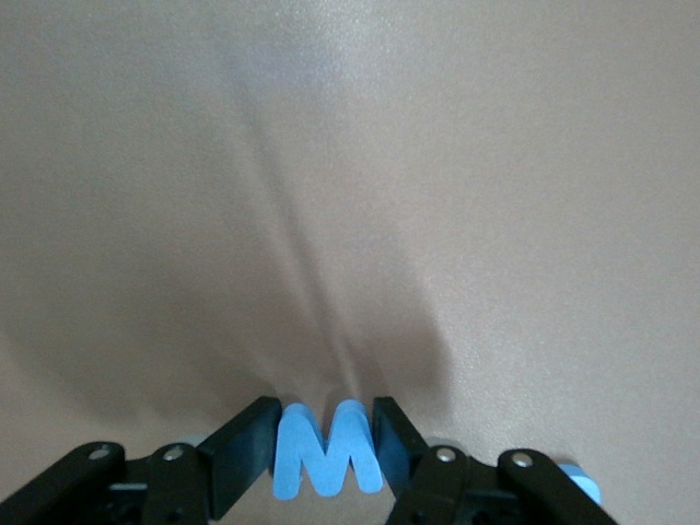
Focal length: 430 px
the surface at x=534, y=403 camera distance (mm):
152
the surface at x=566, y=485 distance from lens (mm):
96
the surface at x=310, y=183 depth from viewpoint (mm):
142
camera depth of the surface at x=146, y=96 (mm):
137
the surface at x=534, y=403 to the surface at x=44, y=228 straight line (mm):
181
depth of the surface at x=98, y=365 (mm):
147
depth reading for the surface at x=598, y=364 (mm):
151
